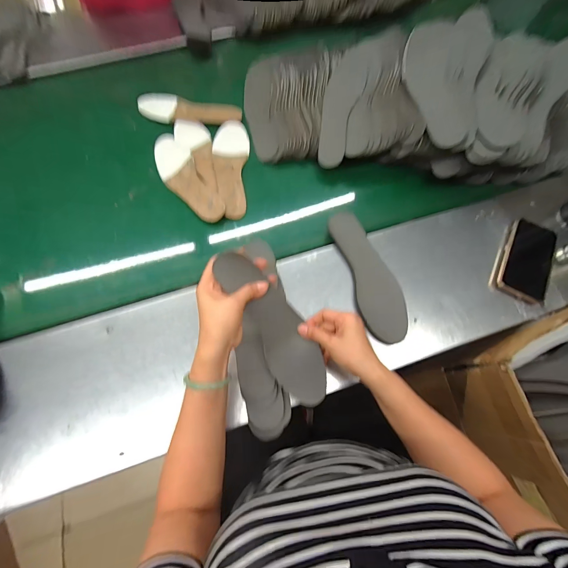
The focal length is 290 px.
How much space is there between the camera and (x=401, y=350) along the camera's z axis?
1.613 feet

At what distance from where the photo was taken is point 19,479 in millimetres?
425

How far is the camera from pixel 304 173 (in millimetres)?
663

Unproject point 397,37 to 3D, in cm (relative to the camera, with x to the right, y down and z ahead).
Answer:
(23.3, -50.8, 59.8)

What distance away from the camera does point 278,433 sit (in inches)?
17.30

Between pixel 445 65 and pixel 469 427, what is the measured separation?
706 mm

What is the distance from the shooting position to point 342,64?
64.0cm

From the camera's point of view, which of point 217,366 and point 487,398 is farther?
point 487,398

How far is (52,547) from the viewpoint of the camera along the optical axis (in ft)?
3.258

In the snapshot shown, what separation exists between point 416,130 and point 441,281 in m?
0.301

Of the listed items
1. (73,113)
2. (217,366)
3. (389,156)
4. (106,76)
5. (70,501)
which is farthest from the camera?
(70,501)

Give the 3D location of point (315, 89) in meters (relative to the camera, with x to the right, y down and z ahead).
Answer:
(0.072, -0.442, 0.660)

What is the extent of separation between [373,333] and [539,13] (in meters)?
1.394

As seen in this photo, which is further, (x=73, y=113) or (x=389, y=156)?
(x=73, y=113)

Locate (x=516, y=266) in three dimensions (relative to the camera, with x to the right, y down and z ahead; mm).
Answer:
(491, -38, 613)

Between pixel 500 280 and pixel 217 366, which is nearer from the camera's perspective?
pixel 217 366

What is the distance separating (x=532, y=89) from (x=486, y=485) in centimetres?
69.7

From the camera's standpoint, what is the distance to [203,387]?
357 mm

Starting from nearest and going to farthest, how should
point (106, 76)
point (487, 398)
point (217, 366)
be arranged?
point (217, 366)
point (487, 398)
point (106, 76)

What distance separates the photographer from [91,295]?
0.537 m

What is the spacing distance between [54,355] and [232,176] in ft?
1.532

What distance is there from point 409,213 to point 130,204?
24.25 inches

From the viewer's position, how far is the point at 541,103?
0.563 meters
